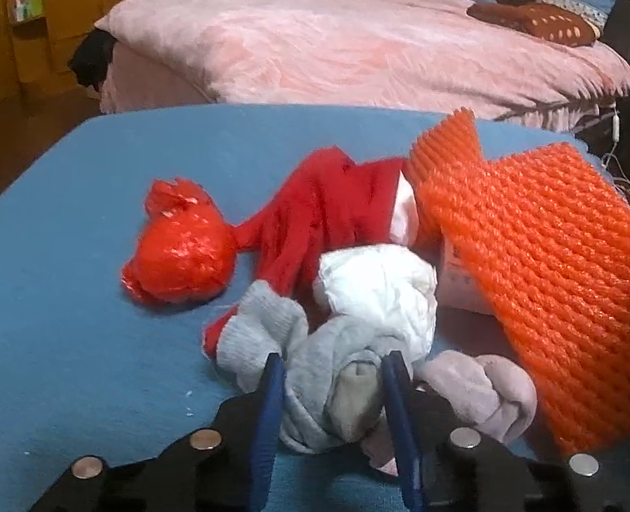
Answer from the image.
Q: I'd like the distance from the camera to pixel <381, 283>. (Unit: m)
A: 0.145 m
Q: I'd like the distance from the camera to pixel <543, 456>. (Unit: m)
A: 0.130 m
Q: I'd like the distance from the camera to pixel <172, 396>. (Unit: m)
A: 0.154 m
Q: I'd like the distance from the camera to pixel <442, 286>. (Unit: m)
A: 0.188 m
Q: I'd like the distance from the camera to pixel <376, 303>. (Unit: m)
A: 0.142 m
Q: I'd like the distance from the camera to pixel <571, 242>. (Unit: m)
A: 0.151 m
